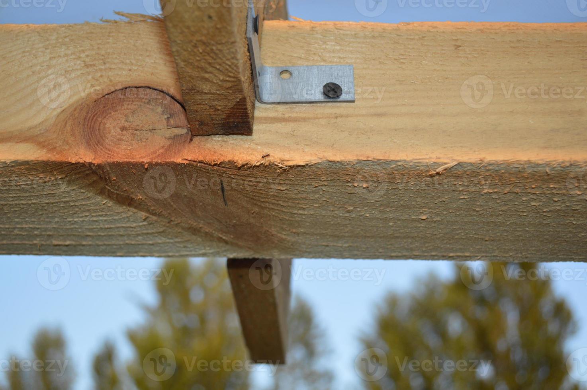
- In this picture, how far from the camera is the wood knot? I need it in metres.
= 0.335
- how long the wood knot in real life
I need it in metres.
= 0.055
